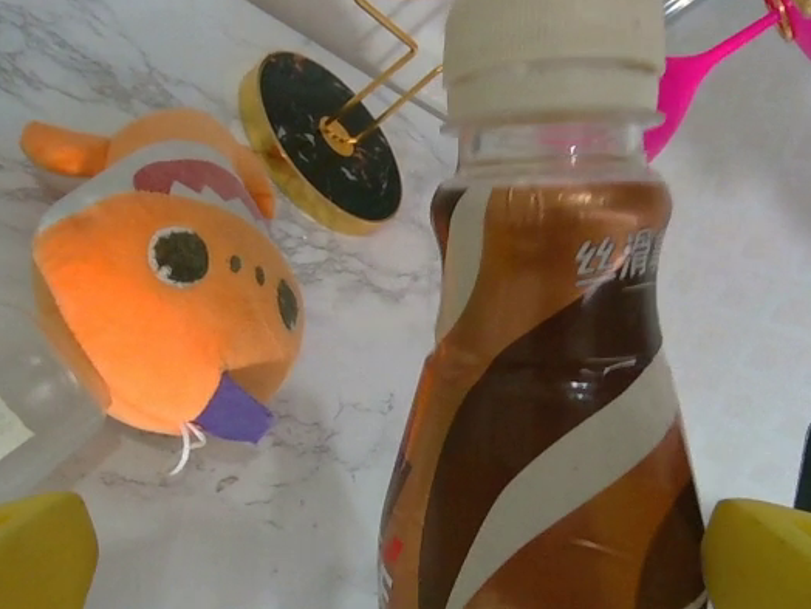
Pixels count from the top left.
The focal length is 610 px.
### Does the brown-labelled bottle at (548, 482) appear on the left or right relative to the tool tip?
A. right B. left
A

